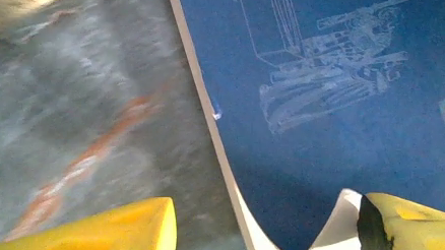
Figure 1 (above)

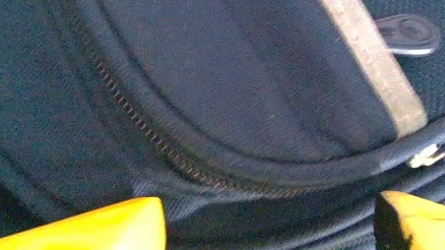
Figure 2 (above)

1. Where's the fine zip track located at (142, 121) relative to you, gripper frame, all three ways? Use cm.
3.1 cm to the left, 1.6 cm up and 1.4 cm forward, gripper frame.
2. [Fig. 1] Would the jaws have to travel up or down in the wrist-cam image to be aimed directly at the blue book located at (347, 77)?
Move the hand up.
